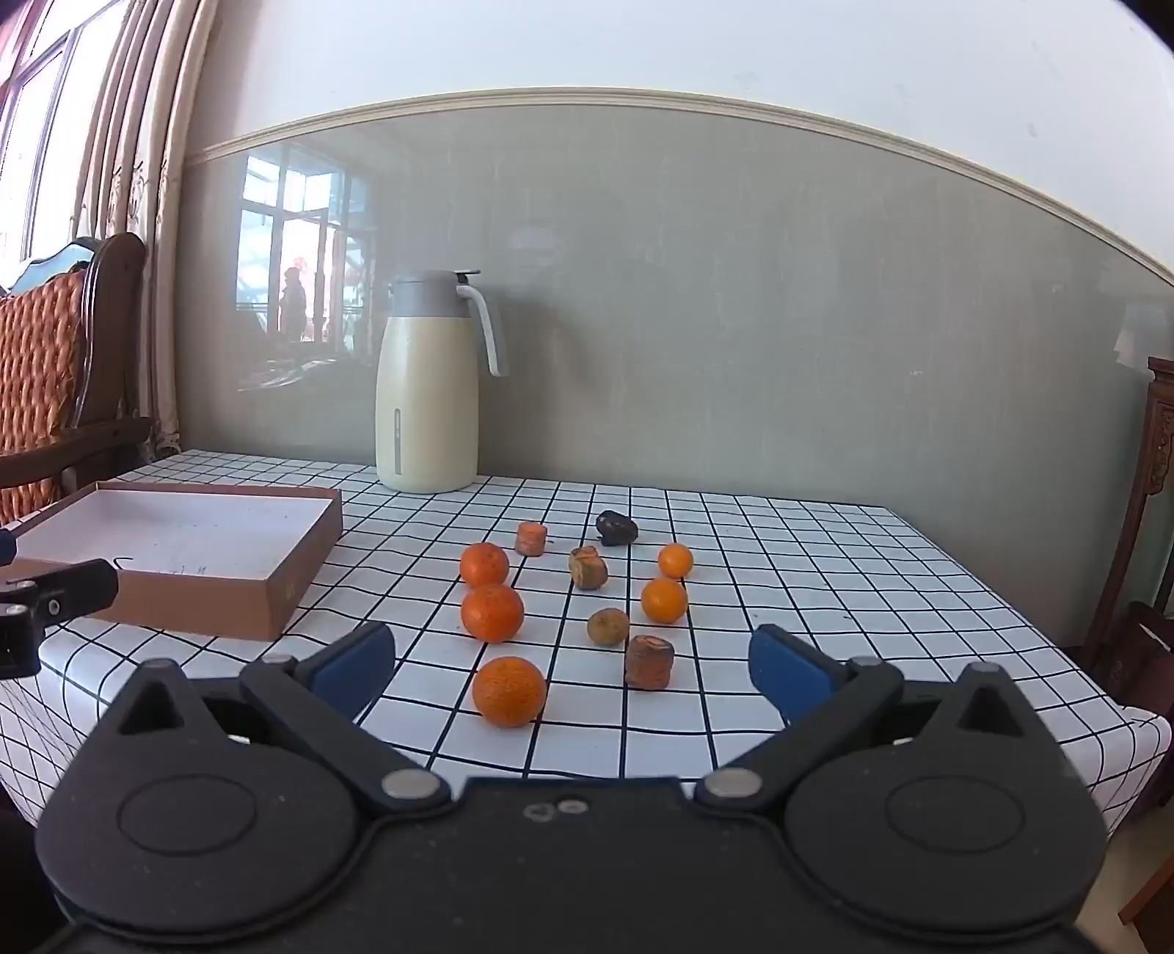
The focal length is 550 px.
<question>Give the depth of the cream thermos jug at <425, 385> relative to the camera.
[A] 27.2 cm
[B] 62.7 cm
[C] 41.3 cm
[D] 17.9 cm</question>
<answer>[B] 62.7 cm</answer>
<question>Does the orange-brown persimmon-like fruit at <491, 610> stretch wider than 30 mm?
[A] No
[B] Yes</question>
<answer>[B] Yes</answer>
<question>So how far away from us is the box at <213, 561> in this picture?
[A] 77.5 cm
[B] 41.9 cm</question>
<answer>[B] 41.9 cm</answer>
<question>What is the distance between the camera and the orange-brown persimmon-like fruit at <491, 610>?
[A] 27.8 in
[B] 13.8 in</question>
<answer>[B] 13.8 in</answer>
